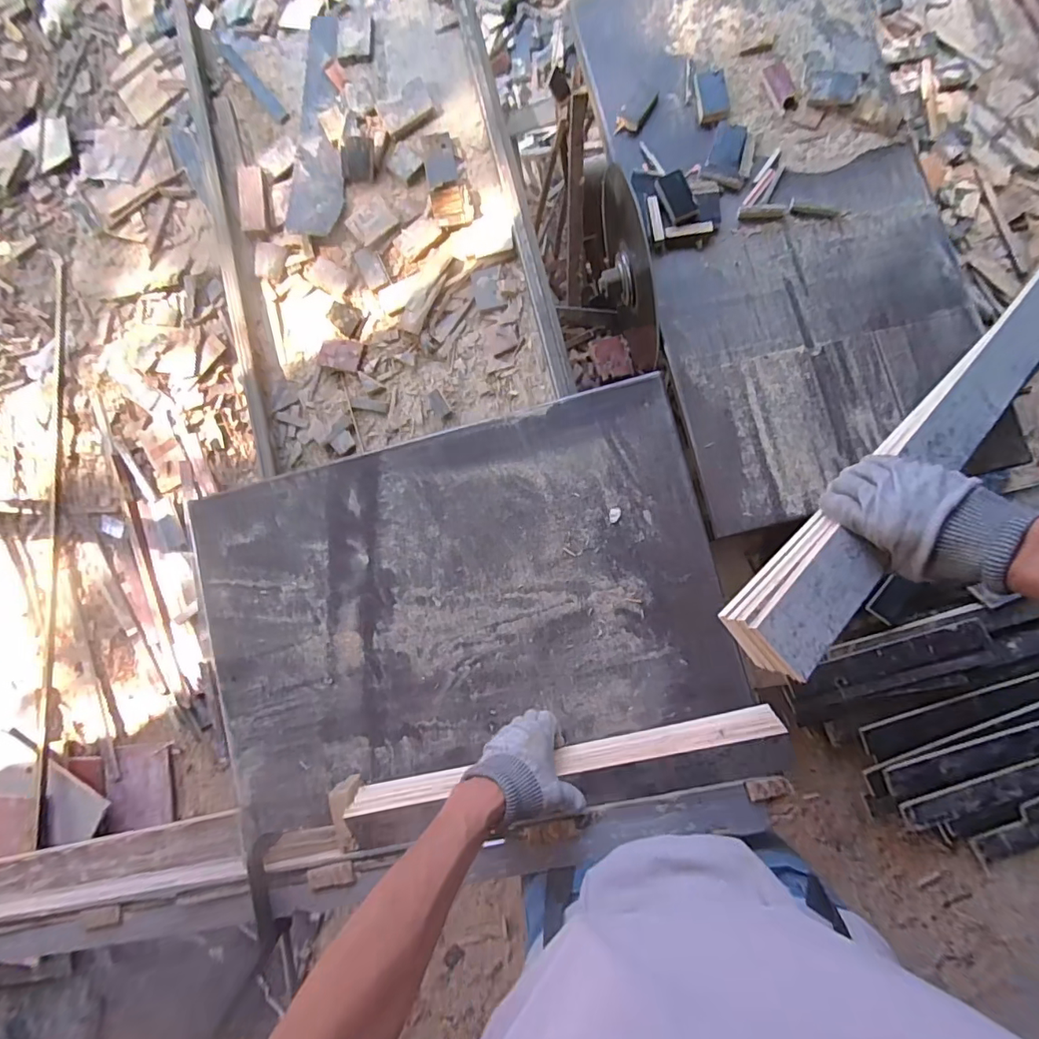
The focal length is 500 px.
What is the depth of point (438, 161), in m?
0.82
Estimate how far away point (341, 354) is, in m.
0.81
